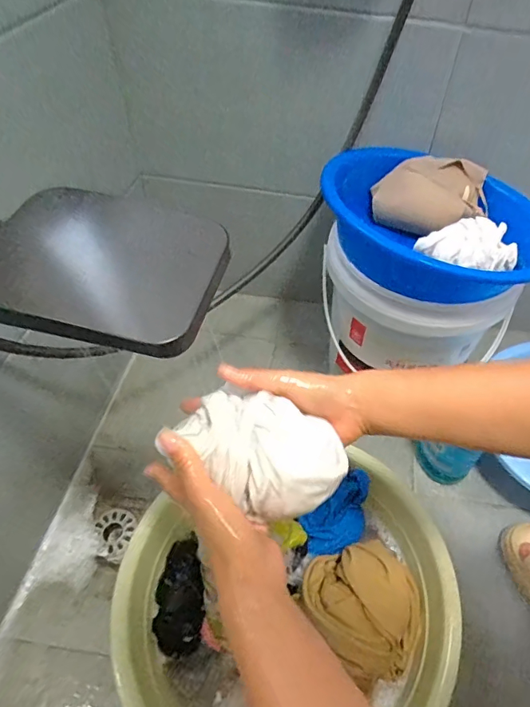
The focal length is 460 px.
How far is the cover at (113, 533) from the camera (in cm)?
74.8
